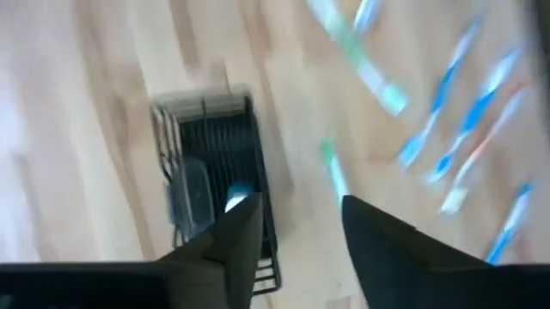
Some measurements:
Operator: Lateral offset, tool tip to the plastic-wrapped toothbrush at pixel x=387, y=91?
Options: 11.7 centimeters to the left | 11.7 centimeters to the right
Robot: 11.7 centimeters to the right
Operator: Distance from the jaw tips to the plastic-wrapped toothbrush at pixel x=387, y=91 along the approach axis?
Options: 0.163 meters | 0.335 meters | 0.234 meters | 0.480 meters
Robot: 0.234 meters
